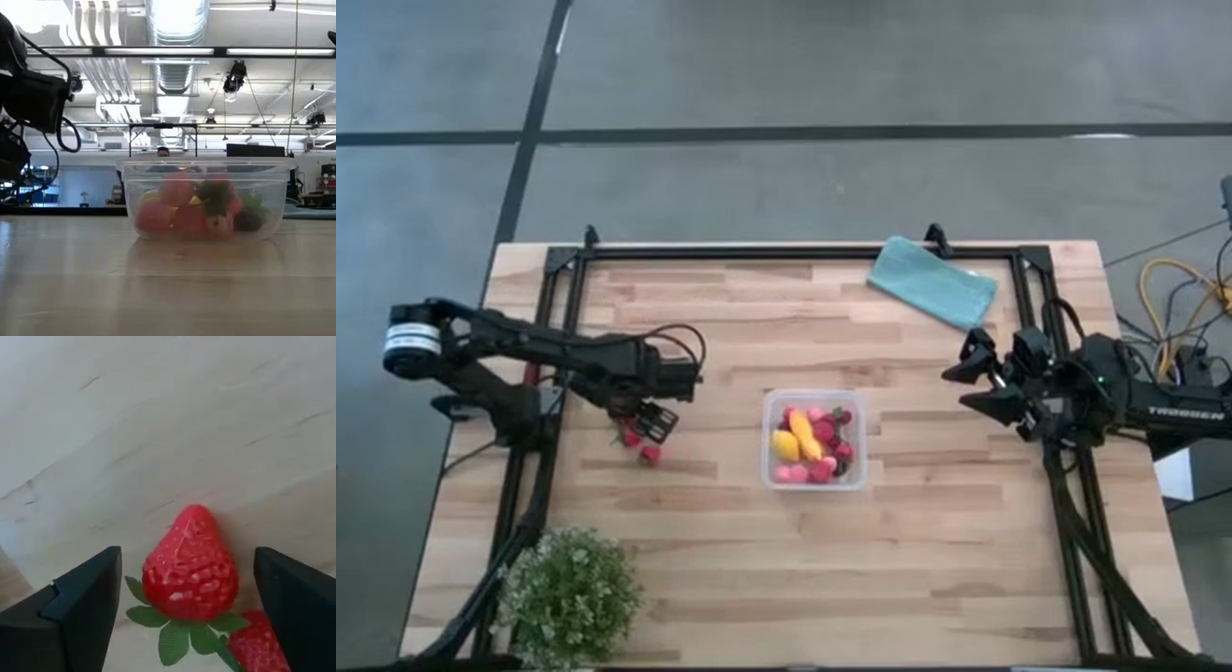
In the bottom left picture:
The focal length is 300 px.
nearer to lens (the point at (3, 479) / the point at (277, 394)): The point at (277, 394)
the seeded red strawberry at pixel (189, 568) distance from lens: 93 mm
the point at (321, 565) camera distance: 102 mm
